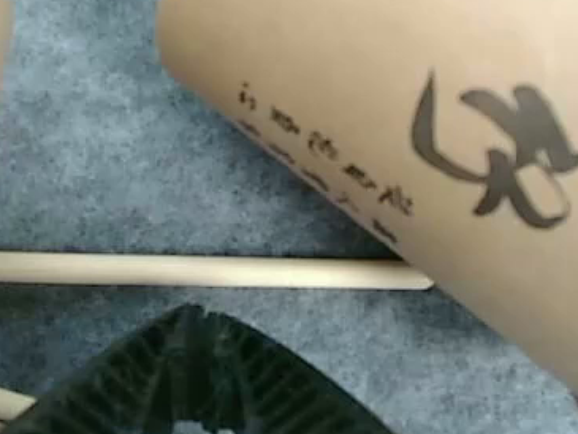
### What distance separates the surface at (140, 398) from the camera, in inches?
3.9 inches.

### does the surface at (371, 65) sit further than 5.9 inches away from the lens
Nope.

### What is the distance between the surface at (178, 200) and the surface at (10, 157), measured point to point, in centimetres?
3.4 centimetres.

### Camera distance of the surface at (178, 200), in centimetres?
13.9 centimetres.

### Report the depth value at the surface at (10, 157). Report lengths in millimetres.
138 millimetres.

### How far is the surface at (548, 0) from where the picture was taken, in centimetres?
8.1 centimetres.

